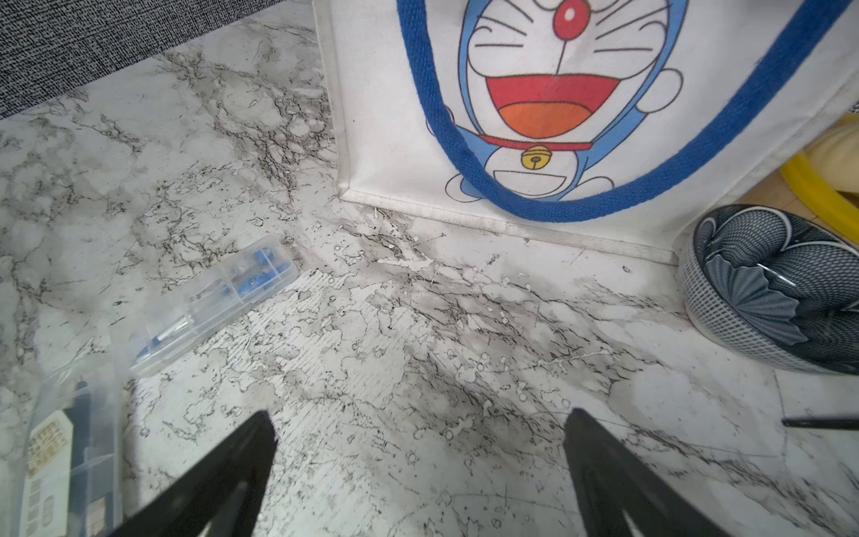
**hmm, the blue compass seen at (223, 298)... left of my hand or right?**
Left.

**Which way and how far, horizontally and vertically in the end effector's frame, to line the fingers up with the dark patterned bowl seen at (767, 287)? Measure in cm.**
Right 26.6 cm; down 3.3 cm.

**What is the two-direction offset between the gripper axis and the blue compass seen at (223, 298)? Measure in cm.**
Left 14.6 cm; down 3.5 cm.

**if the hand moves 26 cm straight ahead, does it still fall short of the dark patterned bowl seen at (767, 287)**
No.

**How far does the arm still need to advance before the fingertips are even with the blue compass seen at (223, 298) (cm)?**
Roughly 12.4 cm.

